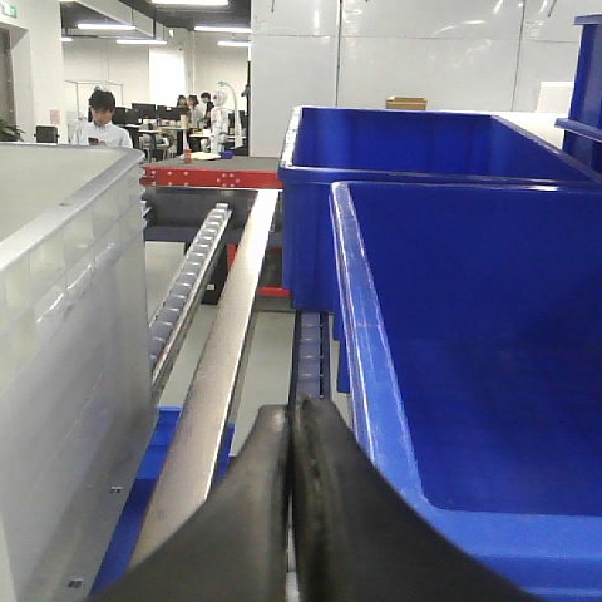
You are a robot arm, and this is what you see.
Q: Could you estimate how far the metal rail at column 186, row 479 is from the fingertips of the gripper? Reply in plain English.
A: Straight-line range from the fingertips to the metal rail at column 186, row 479: 29.4 cm.
